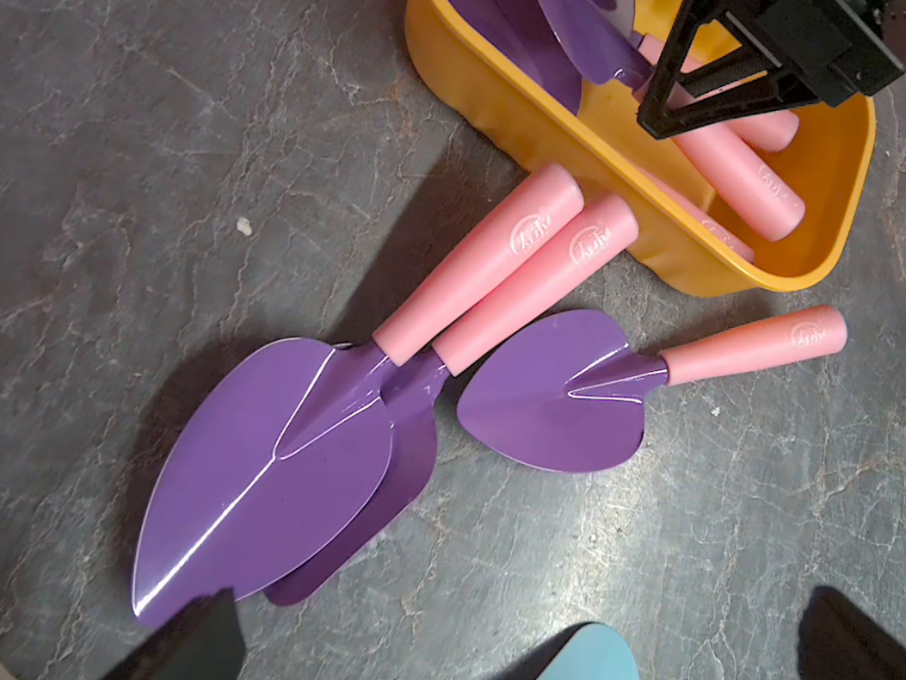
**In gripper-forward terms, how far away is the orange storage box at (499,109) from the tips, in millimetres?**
203 mm

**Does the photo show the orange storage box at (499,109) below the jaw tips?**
no

